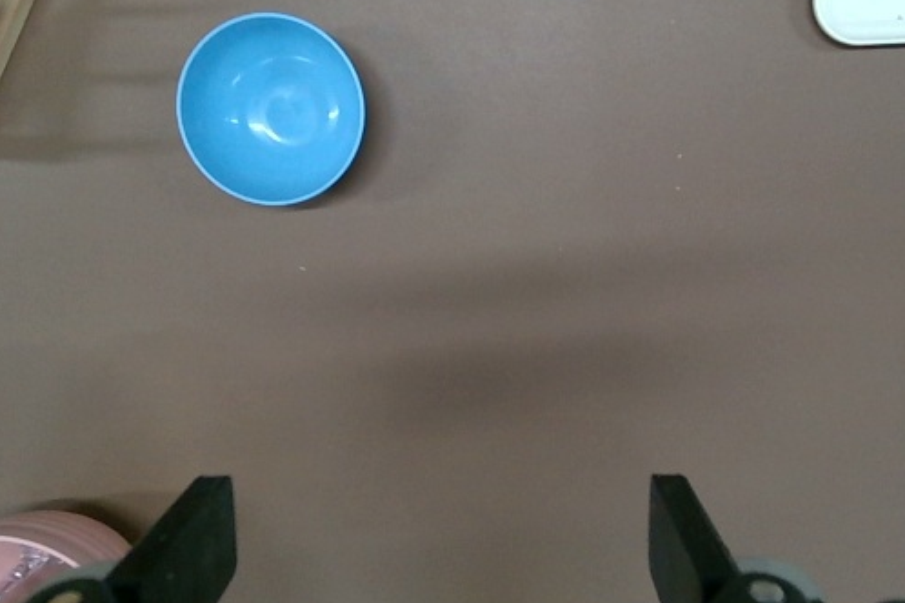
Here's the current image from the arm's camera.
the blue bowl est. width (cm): 13
